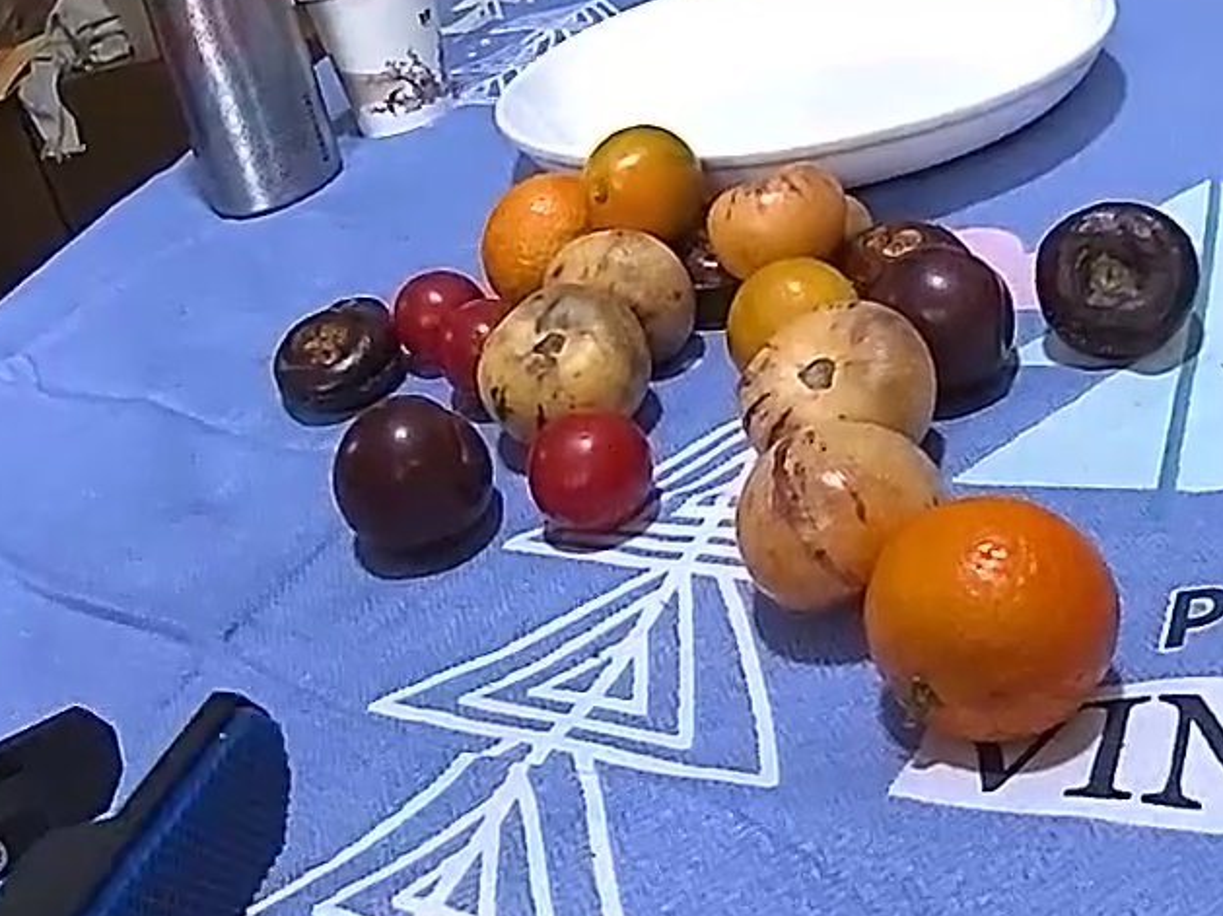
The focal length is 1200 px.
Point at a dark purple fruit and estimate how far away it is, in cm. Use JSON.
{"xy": [1115, 271], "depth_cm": 30.2}
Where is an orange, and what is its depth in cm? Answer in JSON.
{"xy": [996, 603], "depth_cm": 19.6}
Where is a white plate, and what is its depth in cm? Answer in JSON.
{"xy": [866, 59], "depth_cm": 52.7}
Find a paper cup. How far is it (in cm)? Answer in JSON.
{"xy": [380, 16], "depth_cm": 56.5}
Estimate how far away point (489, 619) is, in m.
0.269
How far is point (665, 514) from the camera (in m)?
0.294
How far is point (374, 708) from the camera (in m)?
0.246
